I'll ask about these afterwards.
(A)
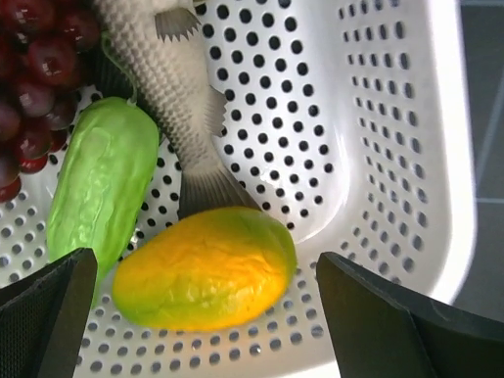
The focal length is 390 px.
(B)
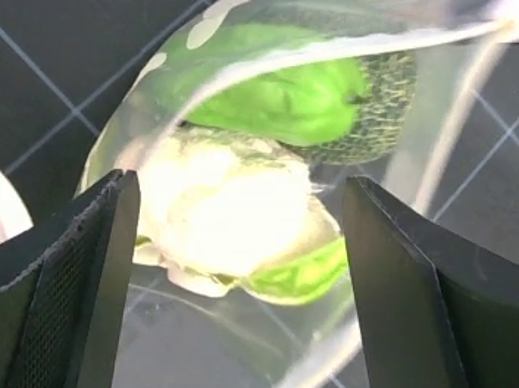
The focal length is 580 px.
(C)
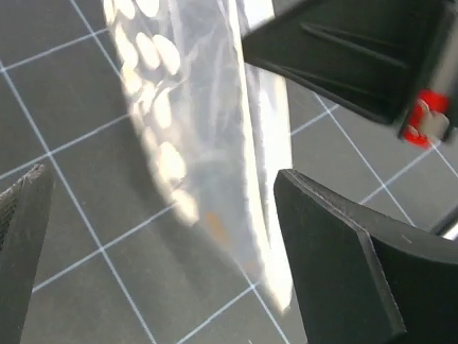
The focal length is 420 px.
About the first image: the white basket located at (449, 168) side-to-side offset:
Right by 9.0 centimeters.
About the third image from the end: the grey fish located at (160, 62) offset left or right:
Left by 2.1 centimeters.
